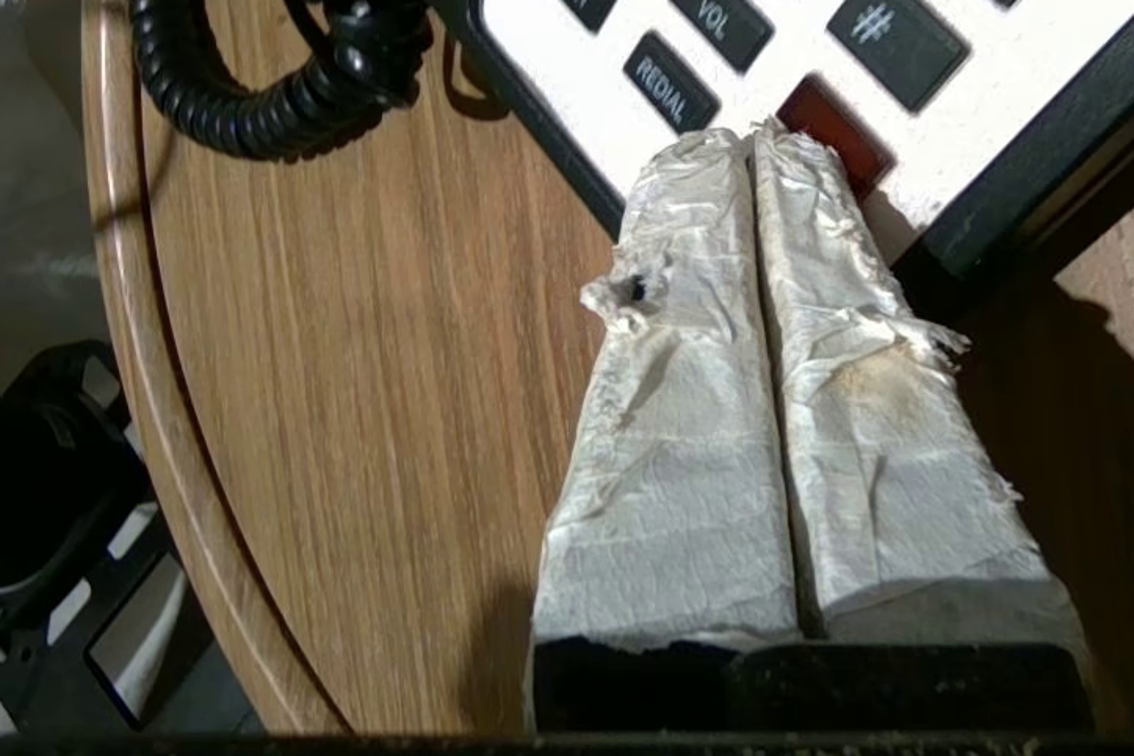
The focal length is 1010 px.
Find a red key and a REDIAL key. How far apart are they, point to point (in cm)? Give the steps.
Red key: pixel (837, 129), depth ≈ 12.1 cm
REDIAL key: pixel (671, 82), depth ≈ 13.5 cm
Gap in the image plane ≈ 2.1 cm
Depth gap = 13.5 - 12.1 = 1.4 cm
Total distance = √(gap in the image plane² + depth gap²) = √(2.1² + 1.4²) = 2.5 cm
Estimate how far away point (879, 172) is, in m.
0.118
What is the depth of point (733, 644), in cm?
6.8
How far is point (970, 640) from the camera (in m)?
0.069
